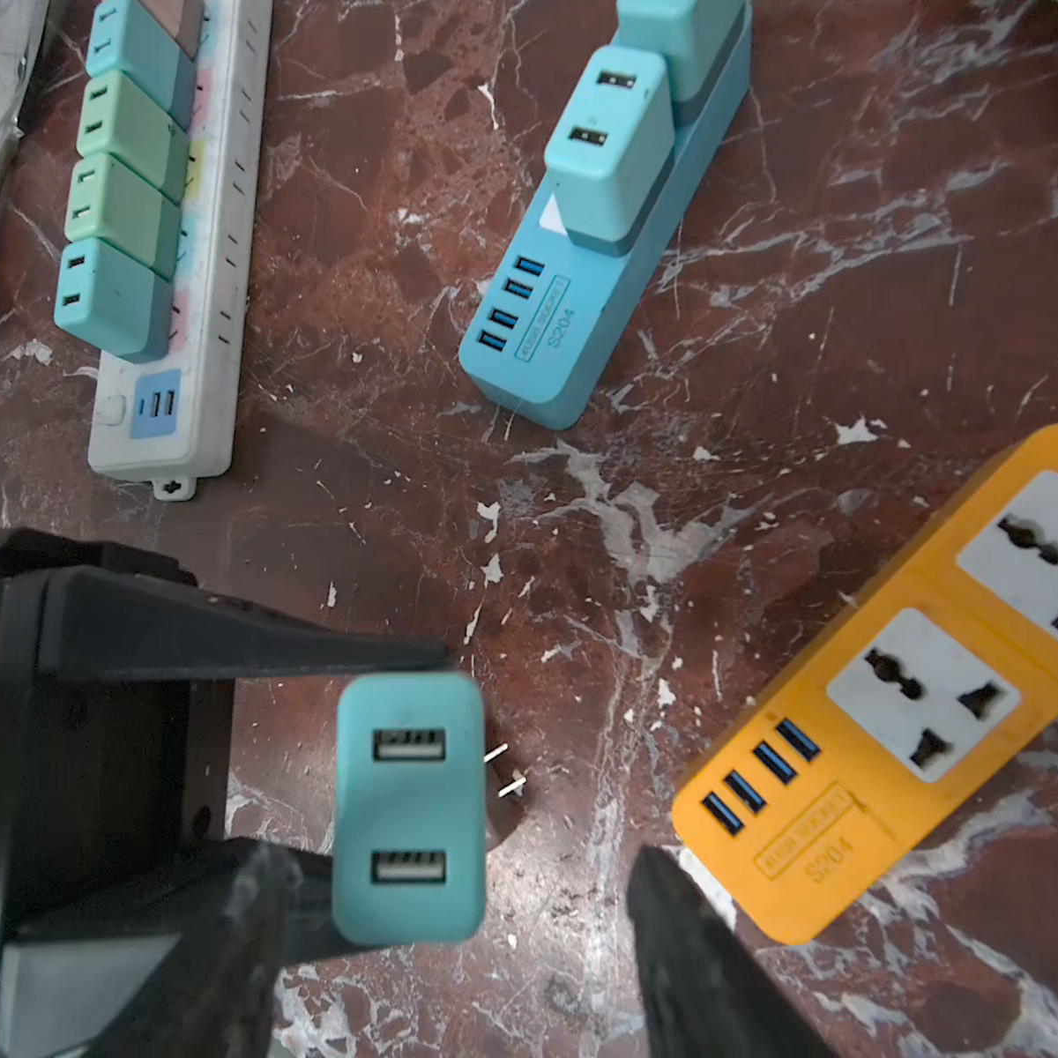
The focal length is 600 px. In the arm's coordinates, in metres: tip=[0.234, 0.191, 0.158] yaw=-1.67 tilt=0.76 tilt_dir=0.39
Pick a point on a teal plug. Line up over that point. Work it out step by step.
Teal plug: at (407, 823)
Spot straight below the gripper: (459, 869)
Gap right in the picture ~ -0.008 m
Gap up in the picture ~ 0.007 m
Picture right, in the arm's axes = (cos(yaw), sin(yaw)) = (cos(-1.67), sin(-1.67)) = (-0.099, -0.995)
Picture up, in the arm's axes = (-sin(yaw), cos(yaw)) = (0.995, -0.099)
Move = gap right * picture right + gap up * picture up = -0.008 * (-0.099, -0.995) + 0.007 * (0.995, -0.099) = (0.008, 0.007) m
Target = tip + move = (0.234, 0.191) + (0.008, 0.007) = (0.242, 0.198) m
Length of the move = sqrt(0.008**2 + 0.007**2) = 0.011 m
Lined up before the move (within 0.02 m)? 0.011 < 0.02, so yes
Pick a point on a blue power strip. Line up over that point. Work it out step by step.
Blue power strip: at (550, 356)
Spot straight below the gripper: (459, 869)
Gap right in the picture ~ -0.012 m, ignoring height (the point only appears right of the landing spot because of the viewpoint)
Gap up in the picture ~ 0.140 m
Picture right, in the arm's axes = (cos(yaw), sin(yaw)) = (cos(-1.67), sin(-1.67)) = (-0.099, -0.995)
Picture up, in the arm's axes = (-sin(yaw), cos(yaw)) = (0.995, -0.099)
Move = gap right * picture right + gap up * picture up = -0.012 * (-0.099, -0.995) + 0.140 * (0.995, -0.099) = (0.140, -0.002) m
Target = tip + move = (0.234, 0.191) + (0.140, -0.002) = (0.374, 0.189) m
Length of the move = sqrt(0.140**2 + (-0.002)**2) = 0.140 m
Lined up before the move (within 0.02 m)? 0.140 >= 0.02, so no
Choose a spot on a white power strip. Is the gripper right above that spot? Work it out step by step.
White power strip: at (221, 274)
Spot straight below the gripper: (459, 869)
Gap right in the picture ~ -0.192 m
Gap up in the picture ~ 0.221 m
Picture right, in the arm's axes = (cos(yaw), sin(yaw)) = (cos(-1.67), sin(-1.67)) = (-0.099, -0.995)
Picture up, in the arm's axes = (-sin(yaw), cos(yaw)) = (0.995, -0.099)
Move = gap right * picture right + gap up * picture up = -0.192 * (-0.099, -0.995) + 0.221 * (0.995, -0.099) = (0.239, 0.169) m
Target = tip + move = (0.234, 0.191) + (0.239, 0.169) = (0.473, 0.360) m
Length of the move = sqrt(0.239**2 + 0.169**2) = 0.293 m
Lined up (within 0.02 m)? 0.293 >= 0.02, so no
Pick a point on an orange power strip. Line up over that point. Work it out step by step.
Orange power strip: at (808, 861)
Spot straight below the gripper: (459, 869)
Gap right in the picture ~ 0.060 m
Gap up in the picture ~ -0.022 m
Picture right, in the arm's axes = (cos(yaw), sin(yaw)) = (cos(-1.67), sin(-1.67)) = (-0.099, -0.995)
Picture up, in the arm's axes = (-sin(yaw), cos(yaw)) = (0.995, -0.099)
Move = gap right * picture right + gap up * picture up = 0.060 * (-0.099, -0.995) + (-0.022) * (0.995, -0.099) = (-0.028, -0.058) m
Target = tip + move = (0.234, 0.191) + (-0.028, -0.058) = (0.206, 0.133) m
Length of the move = sqrt((-0.028)**2 + (-0.058)**2) = 0.064 m
Lined up before the move (within 0.02 m)? 0.064 >= 0.02, so no
